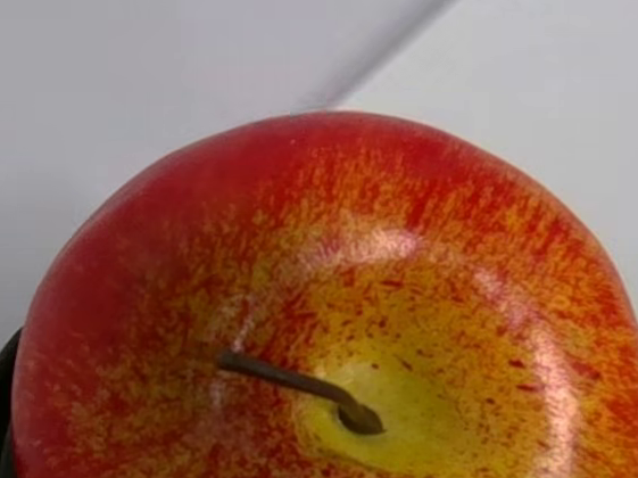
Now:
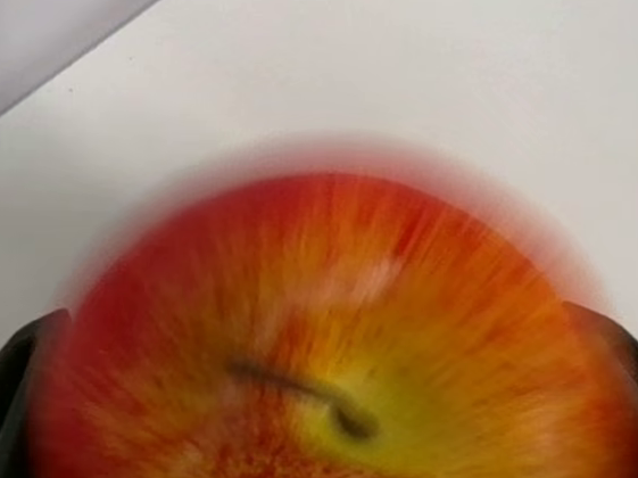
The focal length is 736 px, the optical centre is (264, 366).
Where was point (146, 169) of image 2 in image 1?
out of view
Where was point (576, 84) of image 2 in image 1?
hidden
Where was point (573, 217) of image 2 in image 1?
out of view
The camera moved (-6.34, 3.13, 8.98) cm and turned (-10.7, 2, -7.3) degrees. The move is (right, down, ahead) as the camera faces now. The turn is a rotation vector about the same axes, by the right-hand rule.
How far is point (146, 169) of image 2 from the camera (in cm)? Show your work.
Same point in image 1: out of view, so can't triangulate
Depth by eye ≈ 19.5 cm
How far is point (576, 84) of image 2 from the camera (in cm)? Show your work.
Same point in image 1: hidden, so can't triangulate
Depth by eye ≈ 18.6 cm
